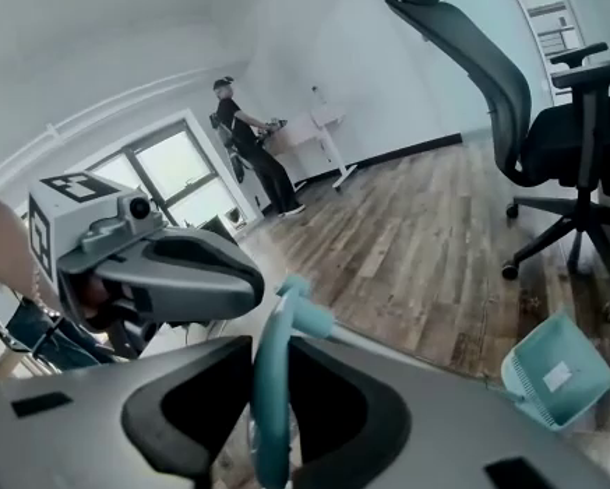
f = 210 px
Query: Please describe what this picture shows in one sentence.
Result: A gripper holds a light blue object in a room with a wood-look floor, where a person in dark clothing stands near a white table in the background and a black office chair stands at the right.
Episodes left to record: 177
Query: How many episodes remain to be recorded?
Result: 177 episodes
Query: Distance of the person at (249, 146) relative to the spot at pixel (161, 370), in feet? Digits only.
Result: 7.7
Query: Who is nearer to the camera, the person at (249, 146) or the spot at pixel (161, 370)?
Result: spot at pixel (161, 370)
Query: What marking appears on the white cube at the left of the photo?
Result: The white cube bears black-and-white square marker patterns.
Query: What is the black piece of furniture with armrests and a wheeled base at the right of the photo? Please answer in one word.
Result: Chair
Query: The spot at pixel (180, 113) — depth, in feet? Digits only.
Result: 7.1
